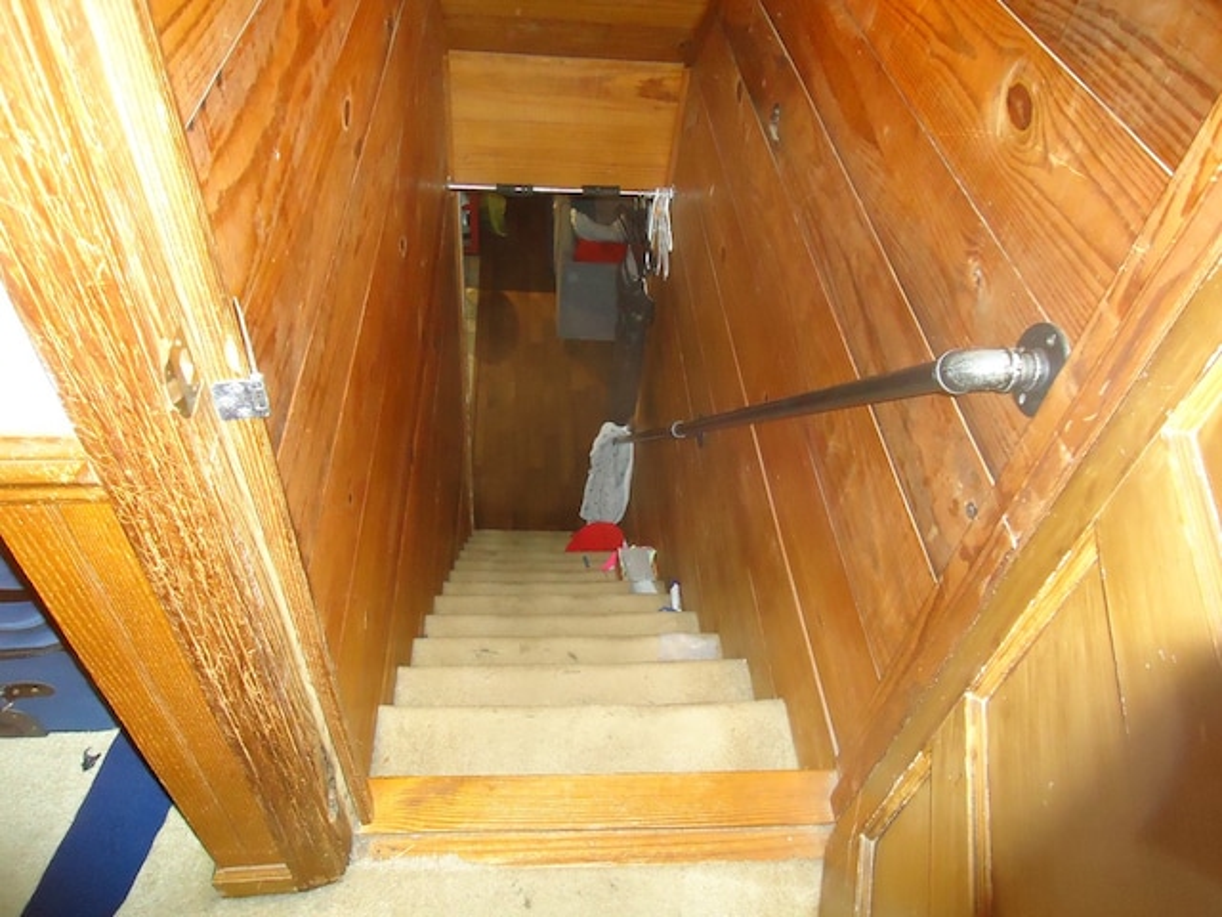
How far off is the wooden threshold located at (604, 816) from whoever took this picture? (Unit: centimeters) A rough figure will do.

136 cm

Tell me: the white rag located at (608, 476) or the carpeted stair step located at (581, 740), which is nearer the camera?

the carpeted stair step

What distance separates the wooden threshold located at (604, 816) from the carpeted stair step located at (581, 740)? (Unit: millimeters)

203 mm

